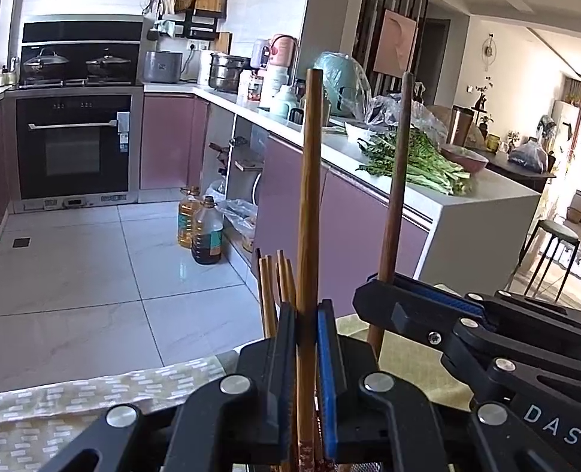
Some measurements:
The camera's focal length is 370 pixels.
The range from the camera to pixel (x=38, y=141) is 178.6 cm.
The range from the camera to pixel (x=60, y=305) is 135.5 cm.
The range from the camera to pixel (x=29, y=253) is 159.2 cm.
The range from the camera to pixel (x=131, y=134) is 209.2 cm.
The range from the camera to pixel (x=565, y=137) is 519.1 cm.
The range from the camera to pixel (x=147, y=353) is 126.8 cm.
